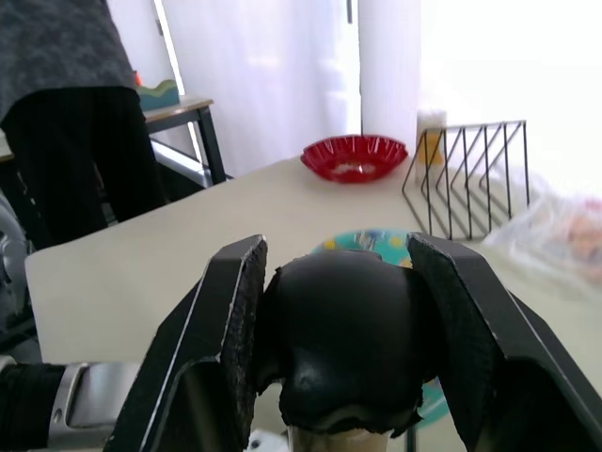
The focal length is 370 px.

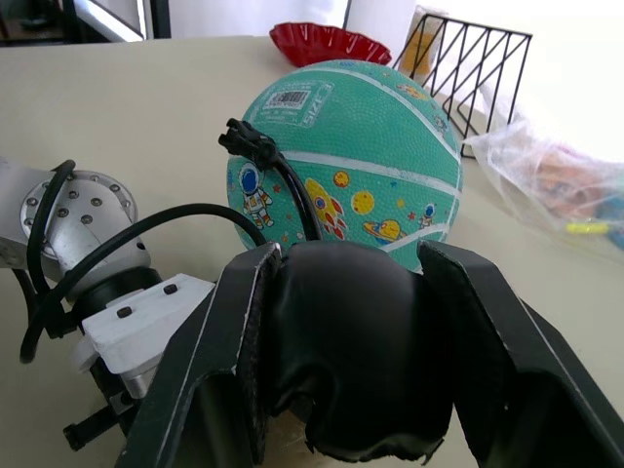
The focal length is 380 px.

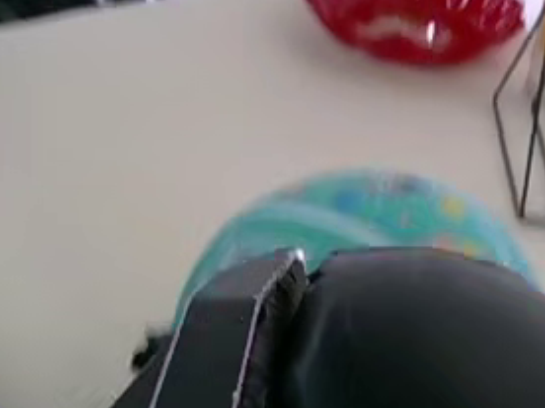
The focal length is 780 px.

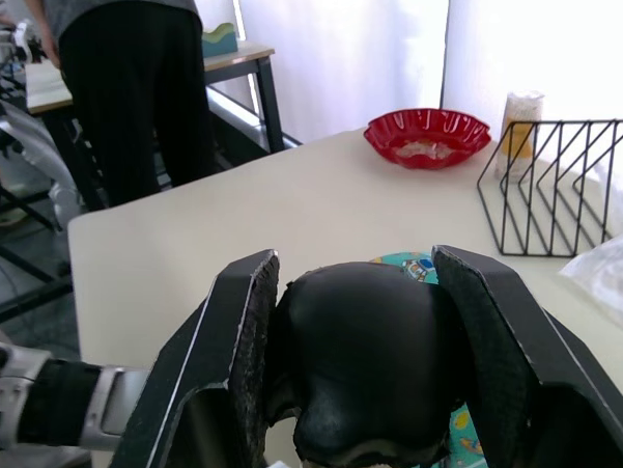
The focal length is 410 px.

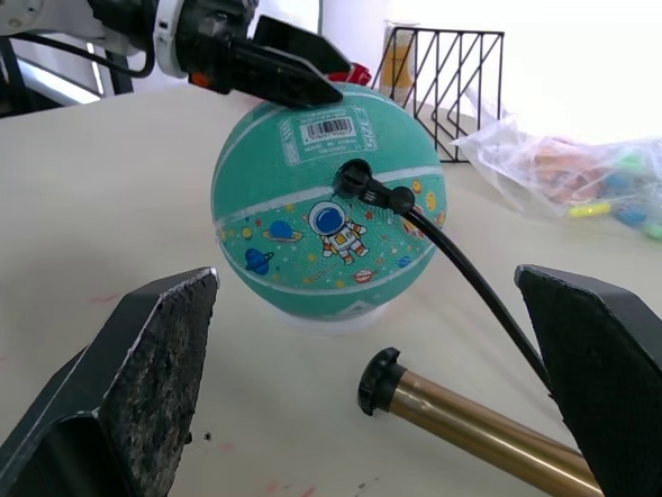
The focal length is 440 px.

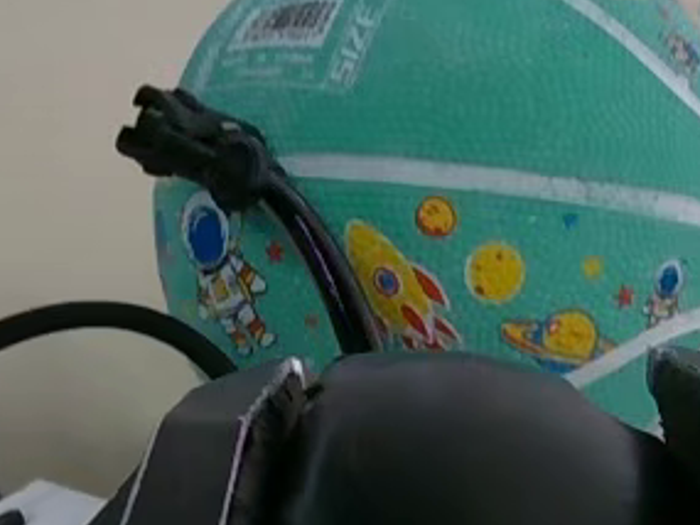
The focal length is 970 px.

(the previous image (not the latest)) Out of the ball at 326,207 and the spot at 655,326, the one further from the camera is the ball at 326,207.
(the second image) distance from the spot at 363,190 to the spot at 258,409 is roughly 16 cm
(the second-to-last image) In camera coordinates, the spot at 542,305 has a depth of 9 cm.
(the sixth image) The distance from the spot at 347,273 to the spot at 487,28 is 7 cm.
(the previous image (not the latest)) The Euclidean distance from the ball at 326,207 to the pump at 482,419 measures 15 cm.
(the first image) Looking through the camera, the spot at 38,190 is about 94 cm away.
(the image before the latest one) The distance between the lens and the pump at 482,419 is 25 cm.
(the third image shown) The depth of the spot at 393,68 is 79 cm.
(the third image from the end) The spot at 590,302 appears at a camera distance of 47 cm.
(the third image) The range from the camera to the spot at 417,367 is 7 cm.
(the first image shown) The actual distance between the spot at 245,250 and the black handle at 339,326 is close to 3 cm.
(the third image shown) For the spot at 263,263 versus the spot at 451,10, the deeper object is the spot at 451,10.
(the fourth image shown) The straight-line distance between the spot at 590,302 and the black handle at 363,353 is 51 cm.
